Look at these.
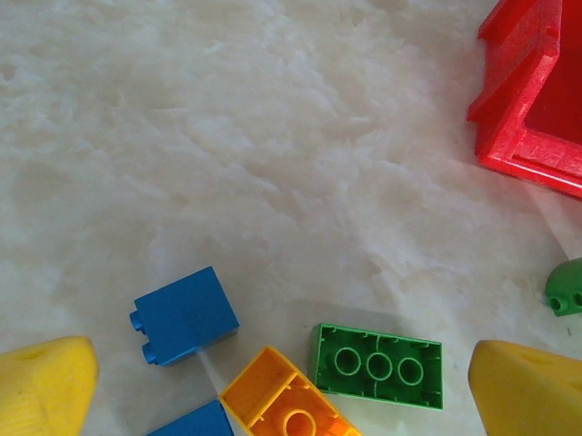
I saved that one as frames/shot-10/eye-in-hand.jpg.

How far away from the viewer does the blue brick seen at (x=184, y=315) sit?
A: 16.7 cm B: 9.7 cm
A
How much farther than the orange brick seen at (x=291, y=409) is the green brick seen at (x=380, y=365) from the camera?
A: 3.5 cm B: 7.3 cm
A
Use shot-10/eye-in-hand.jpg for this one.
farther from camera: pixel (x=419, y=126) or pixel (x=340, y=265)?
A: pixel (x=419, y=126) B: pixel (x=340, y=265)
A
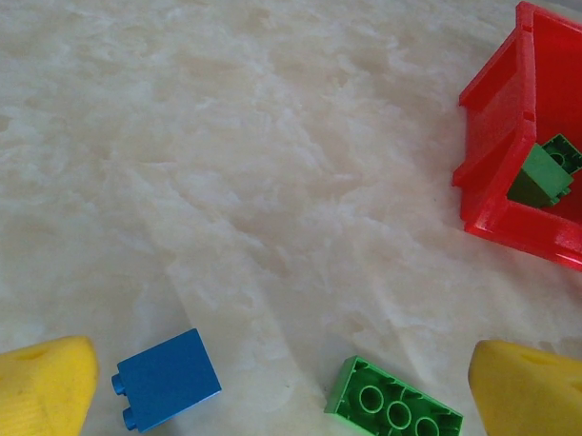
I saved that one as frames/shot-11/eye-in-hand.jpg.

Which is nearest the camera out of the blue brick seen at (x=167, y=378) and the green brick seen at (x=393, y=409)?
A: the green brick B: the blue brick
B
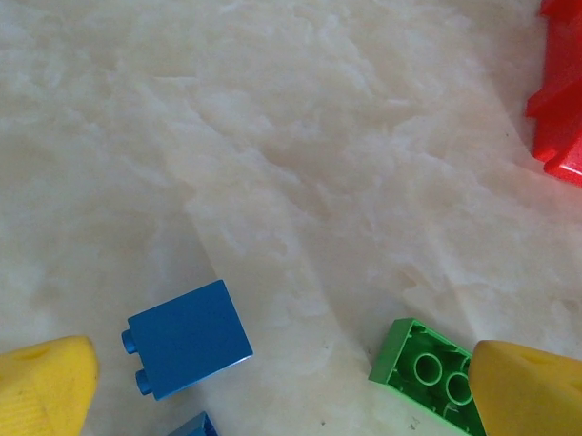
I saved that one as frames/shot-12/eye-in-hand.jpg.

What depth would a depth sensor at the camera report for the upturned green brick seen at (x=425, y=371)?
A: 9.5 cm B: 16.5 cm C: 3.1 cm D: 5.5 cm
B
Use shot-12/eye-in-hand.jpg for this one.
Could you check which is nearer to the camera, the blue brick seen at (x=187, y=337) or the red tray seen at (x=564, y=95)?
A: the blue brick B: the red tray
A
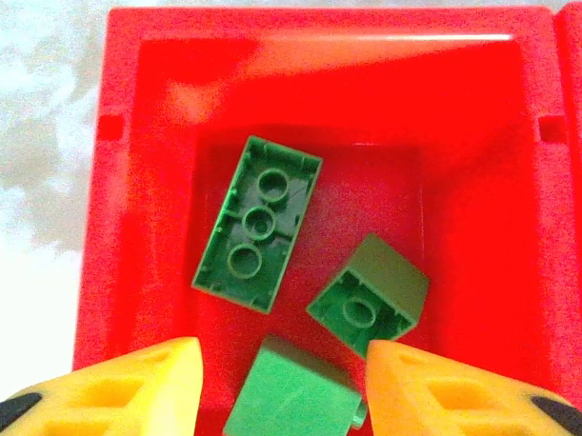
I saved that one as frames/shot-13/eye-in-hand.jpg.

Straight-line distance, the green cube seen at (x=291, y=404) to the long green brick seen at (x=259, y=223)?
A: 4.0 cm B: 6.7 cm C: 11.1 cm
B
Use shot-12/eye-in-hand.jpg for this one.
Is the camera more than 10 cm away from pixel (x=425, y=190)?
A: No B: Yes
B
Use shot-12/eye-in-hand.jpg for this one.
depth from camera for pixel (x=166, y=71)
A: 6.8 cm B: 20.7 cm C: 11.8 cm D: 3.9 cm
B
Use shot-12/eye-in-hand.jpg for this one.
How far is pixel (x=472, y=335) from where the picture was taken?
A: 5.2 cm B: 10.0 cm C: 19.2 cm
C
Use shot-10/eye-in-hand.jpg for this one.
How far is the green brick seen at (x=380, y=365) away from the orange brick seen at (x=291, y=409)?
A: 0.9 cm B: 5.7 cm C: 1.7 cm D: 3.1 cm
B
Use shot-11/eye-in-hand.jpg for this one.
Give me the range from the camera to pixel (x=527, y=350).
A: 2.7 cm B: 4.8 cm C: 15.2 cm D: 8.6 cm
D
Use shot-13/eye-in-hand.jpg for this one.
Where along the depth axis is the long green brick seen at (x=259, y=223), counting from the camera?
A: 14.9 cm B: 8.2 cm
A
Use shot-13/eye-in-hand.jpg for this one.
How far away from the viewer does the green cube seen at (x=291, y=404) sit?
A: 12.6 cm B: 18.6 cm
A
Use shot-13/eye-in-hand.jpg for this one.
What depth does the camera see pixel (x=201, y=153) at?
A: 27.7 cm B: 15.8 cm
B
